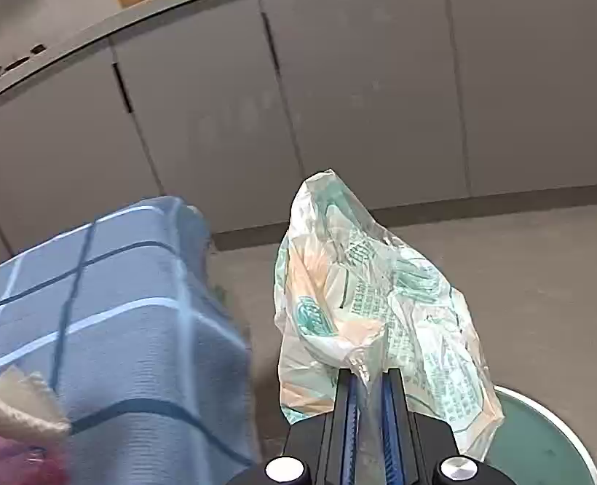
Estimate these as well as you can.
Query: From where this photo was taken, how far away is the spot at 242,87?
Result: 109 cm
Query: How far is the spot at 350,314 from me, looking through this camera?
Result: 14 cm
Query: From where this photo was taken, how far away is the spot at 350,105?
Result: 107 cm
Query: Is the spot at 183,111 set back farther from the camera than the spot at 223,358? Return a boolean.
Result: True
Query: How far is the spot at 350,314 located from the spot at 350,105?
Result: 100 cm
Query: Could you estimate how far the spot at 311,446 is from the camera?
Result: 9 cm
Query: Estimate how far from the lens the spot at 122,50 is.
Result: 107 cm
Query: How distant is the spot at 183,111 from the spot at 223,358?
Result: 97 cm
